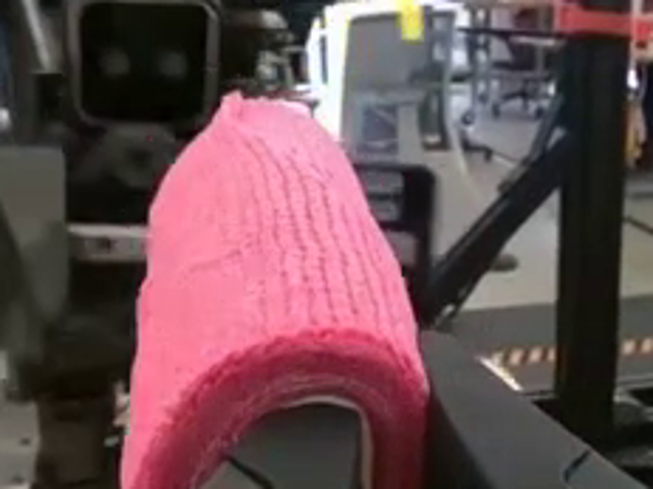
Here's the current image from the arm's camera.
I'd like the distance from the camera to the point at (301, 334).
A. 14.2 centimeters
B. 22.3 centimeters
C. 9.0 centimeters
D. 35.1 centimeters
C. 9.0 centimeters
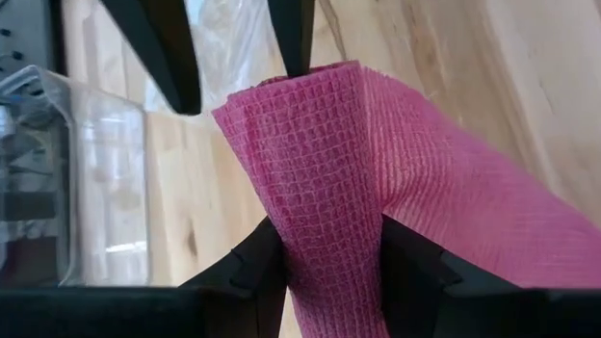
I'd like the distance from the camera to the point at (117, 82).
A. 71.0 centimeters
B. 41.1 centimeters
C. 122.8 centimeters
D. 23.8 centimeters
B. 41.1 centimeters
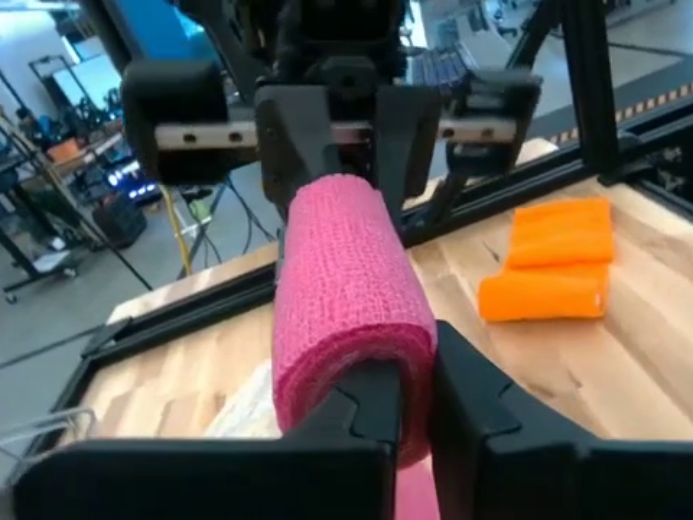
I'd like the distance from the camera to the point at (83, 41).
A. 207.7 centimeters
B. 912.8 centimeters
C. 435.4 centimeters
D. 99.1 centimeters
C. 435.4 centimeters
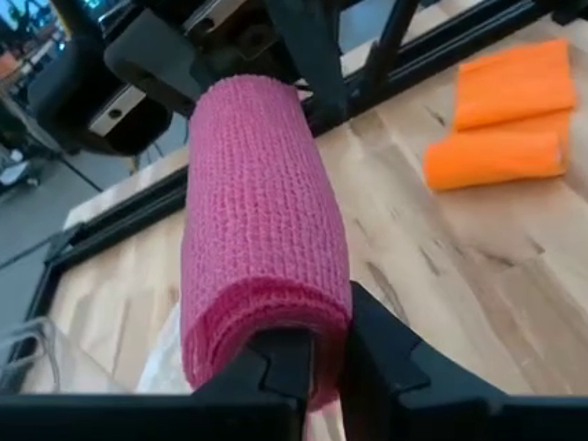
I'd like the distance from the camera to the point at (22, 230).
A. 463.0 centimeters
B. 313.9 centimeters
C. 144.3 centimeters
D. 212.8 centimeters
B. 313.9 centimeters
